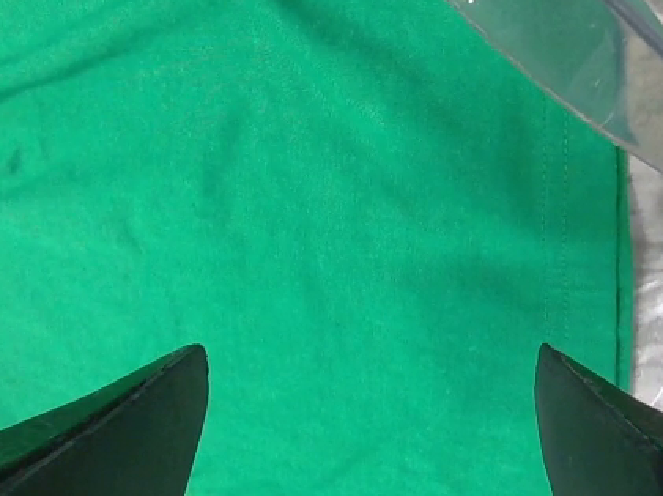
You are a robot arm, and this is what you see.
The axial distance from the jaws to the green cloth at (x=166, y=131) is 4.1 in.
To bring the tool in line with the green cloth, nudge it left.
